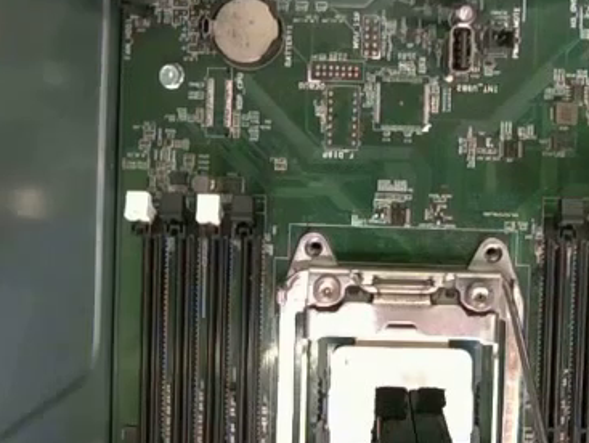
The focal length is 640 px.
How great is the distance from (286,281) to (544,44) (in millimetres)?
109

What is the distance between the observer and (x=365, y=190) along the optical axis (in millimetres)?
198

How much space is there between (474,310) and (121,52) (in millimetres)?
135

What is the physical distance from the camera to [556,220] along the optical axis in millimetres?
183

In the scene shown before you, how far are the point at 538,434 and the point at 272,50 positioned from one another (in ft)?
0.475

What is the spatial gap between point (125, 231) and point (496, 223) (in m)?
0.115

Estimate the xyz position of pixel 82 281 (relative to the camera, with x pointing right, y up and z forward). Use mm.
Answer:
(-61, -17, 195)

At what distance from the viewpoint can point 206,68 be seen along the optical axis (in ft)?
0.658

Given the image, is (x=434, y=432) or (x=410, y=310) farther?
(x=410, y=310)

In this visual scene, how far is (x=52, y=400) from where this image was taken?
7.13 inches

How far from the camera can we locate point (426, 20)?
191 mm

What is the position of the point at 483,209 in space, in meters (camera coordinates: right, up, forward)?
(0.059, 0.004, 0.194)

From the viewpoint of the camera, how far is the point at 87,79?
189 mm

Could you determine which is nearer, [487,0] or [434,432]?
[434,432]

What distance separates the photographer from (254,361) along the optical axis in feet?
0.673

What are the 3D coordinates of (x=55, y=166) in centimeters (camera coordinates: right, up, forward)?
(-6.2, 1.5, 17.4)

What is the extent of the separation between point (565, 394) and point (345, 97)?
115mm

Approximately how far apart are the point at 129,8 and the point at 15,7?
0.181 feet

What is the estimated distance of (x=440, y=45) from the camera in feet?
0.627

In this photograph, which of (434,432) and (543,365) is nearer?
(434,432)

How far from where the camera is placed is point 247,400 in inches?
8.13
